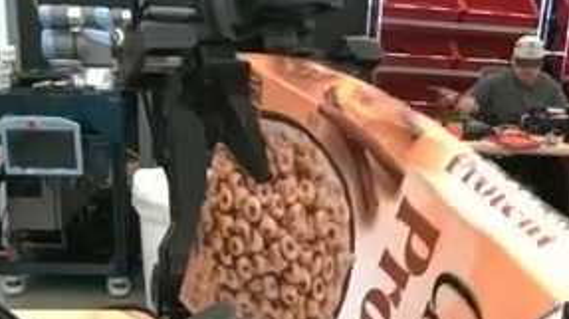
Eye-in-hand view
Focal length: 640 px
[INFO] Euclidean distance the spot at pixel (207, 62) to the spot at pixel (108, 109) (m): 2.28
[INFO] range to the spot at pixel (207, 62) (m): 0.39
[INFO] Euclidean the spot at pixel (70, 96)–the spot at pixel (488, 34) (m): 2.80
[INFO] distance camera to the spot at pixel (108, 109) (m): 2.57
[INFO] the spot at pixel (558, 163) rearward offset from the spot at pixel (70, 96) (m): 0.69
[INFO] the spot at pixel (562, 100) distance from viewpoint (m): 3.24
[INFO] the spot at pixel (488, 34) camera distance (m): 4.21
